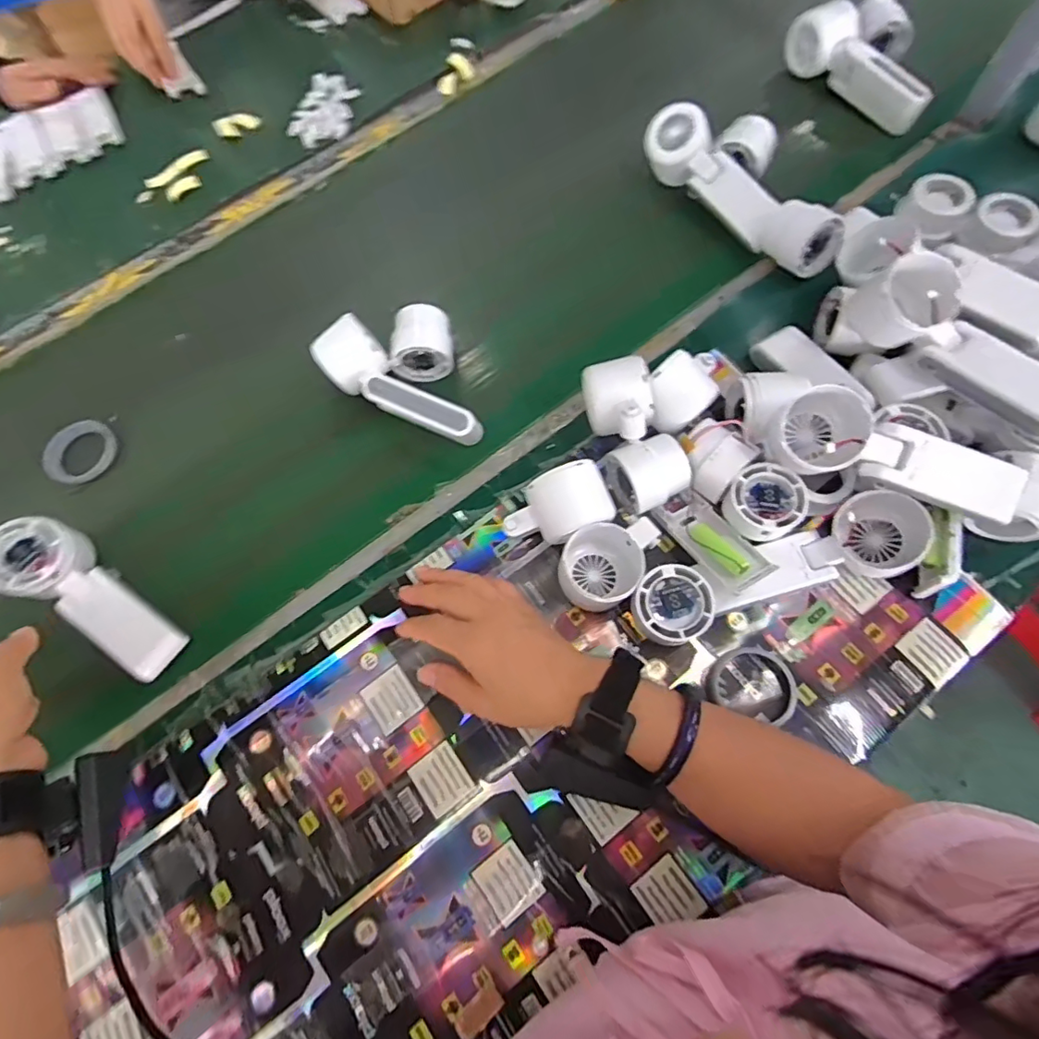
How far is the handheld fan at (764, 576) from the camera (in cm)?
41.0
